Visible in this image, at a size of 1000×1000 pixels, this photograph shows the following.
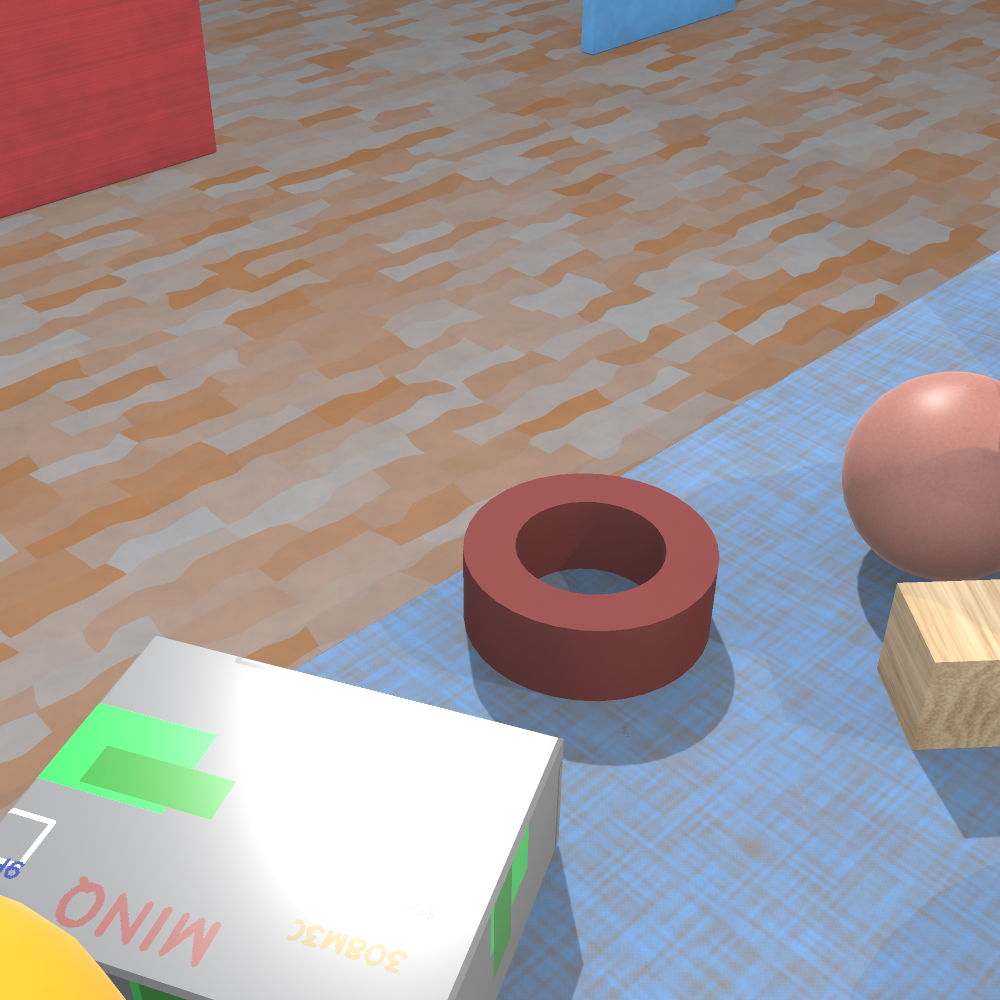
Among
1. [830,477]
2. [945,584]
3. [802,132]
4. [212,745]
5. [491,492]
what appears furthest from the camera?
[802,132]

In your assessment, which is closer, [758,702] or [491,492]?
[758,702]

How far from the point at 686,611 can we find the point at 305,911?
0.104 m

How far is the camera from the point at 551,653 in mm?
267

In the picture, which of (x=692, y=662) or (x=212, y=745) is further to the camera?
(x=692, y=662)

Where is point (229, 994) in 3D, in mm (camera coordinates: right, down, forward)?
(-38, 69, 186)

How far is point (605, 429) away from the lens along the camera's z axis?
1.853 metres

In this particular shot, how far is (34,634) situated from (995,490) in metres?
1.382

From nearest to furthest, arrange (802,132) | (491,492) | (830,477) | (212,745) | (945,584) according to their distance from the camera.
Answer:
(212,745) < (945,584) < (830,477) < (491,492) < (802,132)

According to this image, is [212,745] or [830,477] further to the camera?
[830,477]

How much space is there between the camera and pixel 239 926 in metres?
0.195

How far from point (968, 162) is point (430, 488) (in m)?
1.525

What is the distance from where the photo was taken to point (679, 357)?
201.7cm

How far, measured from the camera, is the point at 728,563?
1.015 feet

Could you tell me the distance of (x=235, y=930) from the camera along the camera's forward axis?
0.195 meters

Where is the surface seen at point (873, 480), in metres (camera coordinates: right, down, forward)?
(0.080, -0.004, 0.286)

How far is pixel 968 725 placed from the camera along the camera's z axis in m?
0.259

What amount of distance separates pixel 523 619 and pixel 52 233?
2285 millimetres

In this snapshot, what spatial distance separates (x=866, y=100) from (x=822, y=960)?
9.780ft

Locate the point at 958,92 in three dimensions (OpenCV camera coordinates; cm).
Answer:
(102.6, -91.2, 299.2)

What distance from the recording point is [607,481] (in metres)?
0.303

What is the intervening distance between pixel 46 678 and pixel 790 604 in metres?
1.282

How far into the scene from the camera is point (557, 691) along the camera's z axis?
10.72 inches
